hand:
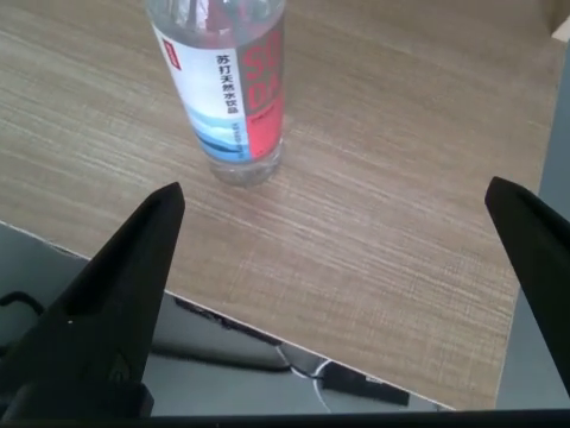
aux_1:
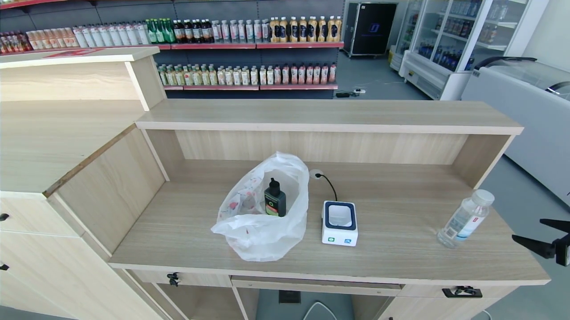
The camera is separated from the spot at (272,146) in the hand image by 25.3 centimetres.
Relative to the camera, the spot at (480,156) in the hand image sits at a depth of 30.7 centimetres.
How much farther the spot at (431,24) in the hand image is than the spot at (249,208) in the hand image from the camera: 5.1 centimetres.
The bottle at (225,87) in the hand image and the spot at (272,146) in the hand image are 7.9 centimetres apart.
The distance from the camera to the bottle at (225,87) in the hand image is 17.7 centimetres.
